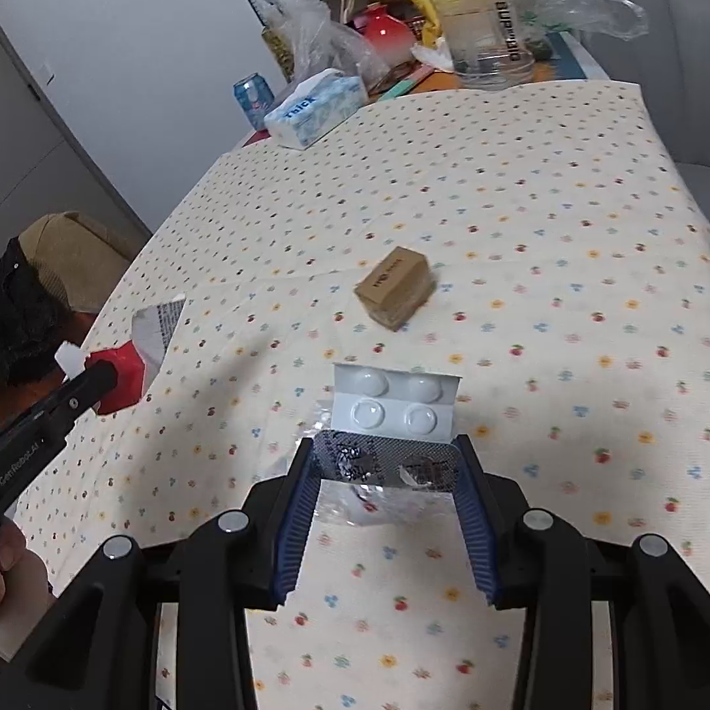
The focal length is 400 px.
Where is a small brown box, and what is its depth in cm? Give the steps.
Pixel: (399, 286)
Opposite edges: (376, 266), (418, 306)
Span in pixels = √((418 − 376)² + (306 − 266)²) = 58 px
Physical span ≈ 3.9 cm
Depth = focal length × physical span / span in pixels = 400 × 3.9 / 58 = 26.9 cm
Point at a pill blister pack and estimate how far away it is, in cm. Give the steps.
Pixel: (387, 403)
Opposite edges: (333, 397), (452, 410)
Span in pixels = √((452 − 333)² + (410 − 397)²) = 120 px
Physical span ≈ 3.9 cm
Depth = focal length × physical span / span in pixels = 400 × 3.9 / 120 = 13.0 cm
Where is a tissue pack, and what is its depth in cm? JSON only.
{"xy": [329, 97], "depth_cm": 49.6}
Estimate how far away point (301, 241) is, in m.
0.38
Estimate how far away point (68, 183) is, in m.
1.29
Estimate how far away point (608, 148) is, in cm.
31.3
